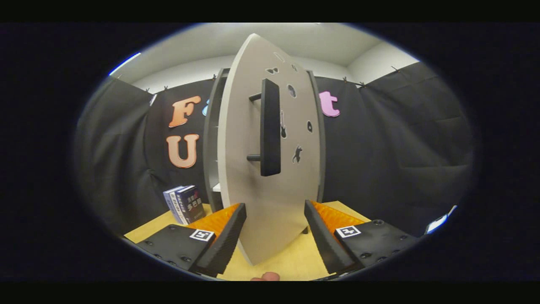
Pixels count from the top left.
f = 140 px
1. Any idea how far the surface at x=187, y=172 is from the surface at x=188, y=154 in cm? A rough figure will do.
16
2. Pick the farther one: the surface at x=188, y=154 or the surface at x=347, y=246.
surface at x=188, y=154
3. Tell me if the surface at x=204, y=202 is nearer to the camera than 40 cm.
no
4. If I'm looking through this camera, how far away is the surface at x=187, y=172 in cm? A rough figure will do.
91
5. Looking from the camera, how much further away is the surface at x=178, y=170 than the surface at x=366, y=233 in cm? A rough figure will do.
84
